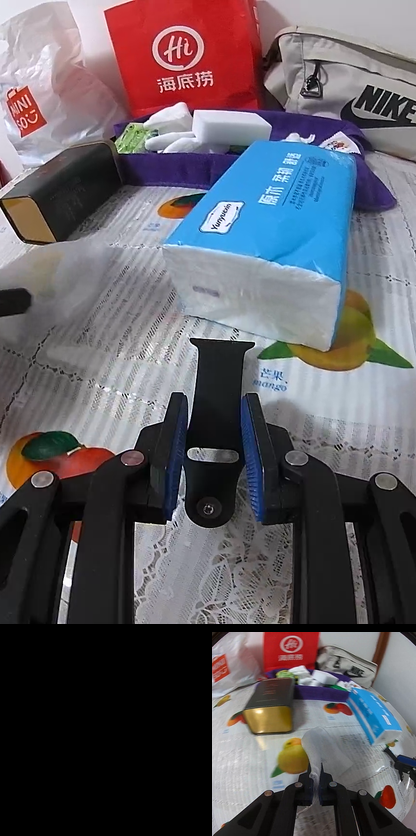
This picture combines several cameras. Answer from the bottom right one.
the spot at 387,795 range from camera = 4.4 inches
distance from camera to the fruit-print tablecloth located at 237,757 = 4.8 inches
camera depth of the spot at 330,707 = 9.6 inches
depth gap the spot at 378,712 vs the spot at 261,755 = 1.3 inches
